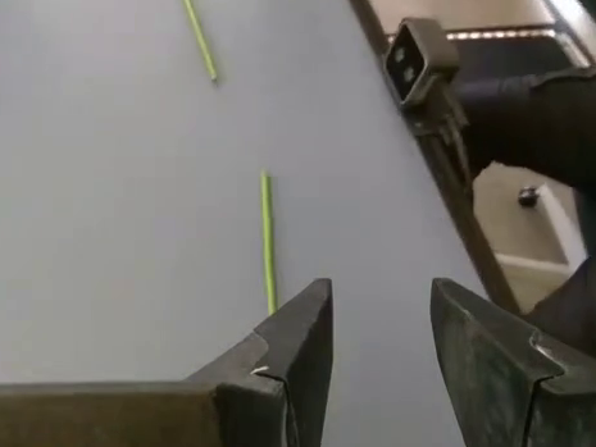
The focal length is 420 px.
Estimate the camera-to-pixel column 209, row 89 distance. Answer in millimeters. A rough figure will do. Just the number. 289
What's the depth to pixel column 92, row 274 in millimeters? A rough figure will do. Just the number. 227
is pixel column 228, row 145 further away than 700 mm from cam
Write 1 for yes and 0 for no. 0
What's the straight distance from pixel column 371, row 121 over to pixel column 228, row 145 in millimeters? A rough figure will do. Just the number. 102
